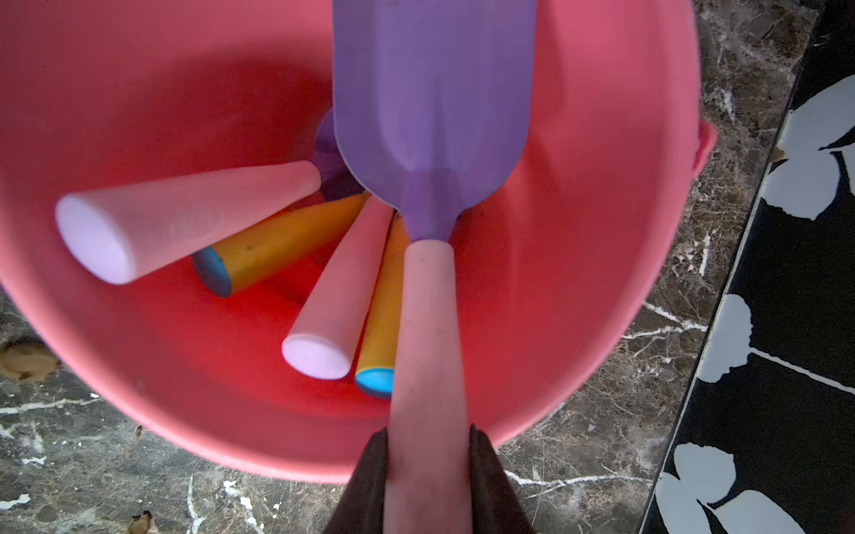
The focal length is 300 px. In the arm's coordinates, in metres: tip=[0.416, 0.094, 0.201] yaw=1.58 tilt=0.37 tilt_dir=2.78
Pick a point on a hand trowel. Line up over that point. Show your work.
Hand trowel: at (429, 115)
Going straight down, the gripper lands at: (425, 445)
Offset right in the picture ≈ 0.005 m
Offset up in the picture ≈ 0.103 m
Picture right, in the arm's axes = (cos(yaw), sin(yaw)) = (cos(1.58), sin(1.58)) = (-0.009, 1.000)
Picture up, in the arm's axes = (-sin(yaw), cos(yaw)) = (-1.000, -0.009)
Move = offset right × picture right + offset up × picture up = 0.005 × (-0.009, 1.000) + 0.103 × (-1.000, -0.009) = (-0.103, 0.004) m
Target = tip + move = (0.416, 0.094) + (-0.103, 0.004) = (0.313, 0.098) m
Length of the move = √((-0.103)² + 0.004²) = 0.103 m
Lined up before moving (within 0.02 m)? 0.103 ≥ 0.02, so no
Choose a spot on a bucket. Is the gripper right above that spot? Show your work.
Bucket: at (138, 69)
Going straight down, the gripper lands at: (425, 445)
Offset right in the picture ≈ -0.098 m
Offset up in the picture ≈ 0.116 m
Picture right, in the arm's axes = (cos(yaw), sin(yaw)) = (cos(1.58), sin(1.58)) = (-0.009, 1.000)
Picture up, in the arm's axes = (-sin(yaw), cos(yaw)) = (-1.000, -0.009)
Move = offset right × picture right + offset up × picture up = -0.098 × (-0.009, 1.000) + 0.116 × (-1.000, -0.009) = (-0.115, -0.099) m
Target = tip + move = (0.416, 0.094) + (-0.115, -0.099) = (0.301, -0.005) m
Length of the move = √((-0.115)² + (-0.099)²) = 0.152 m
Lined up (within 0.02 m)? 0.152 ≥ 0.02, so no
